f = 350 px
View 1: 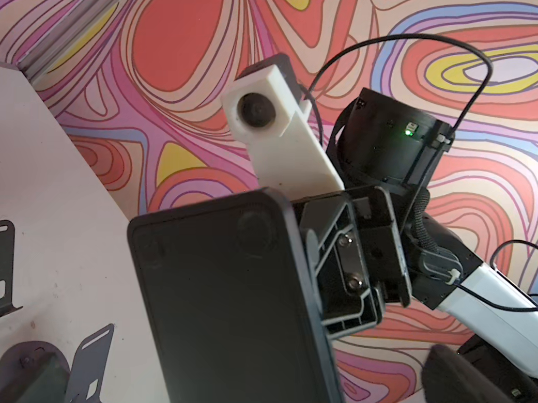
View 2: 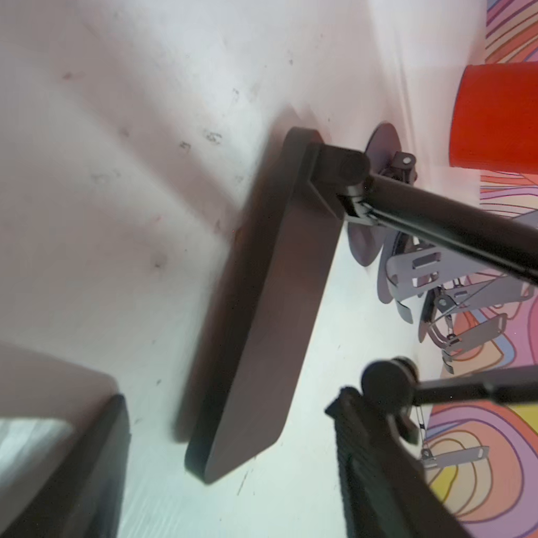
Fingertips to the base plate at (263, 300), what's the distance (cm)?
Around 3.8 centimeters, I'd say.
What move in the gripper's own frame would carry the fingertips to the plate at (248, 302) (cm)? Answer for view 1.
0.6 centimeters to the right, 0.1 centimeters up and 2.3 centimeters forward to get there.
